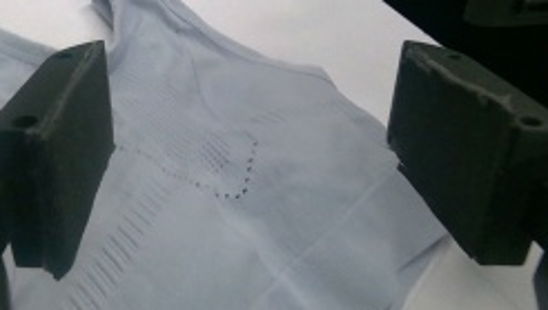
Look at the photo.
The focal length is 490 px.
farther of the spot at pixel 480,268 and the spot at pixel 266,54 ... The spot at pixel 266,54
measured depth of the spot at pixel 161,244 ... 10.9in
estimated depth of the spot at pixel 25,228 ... 3.0in
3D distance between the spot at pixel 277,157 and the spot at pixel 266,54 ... 4.6in
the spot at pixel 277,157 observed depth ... 13.9in
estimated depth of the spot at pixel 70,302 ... 9.3in
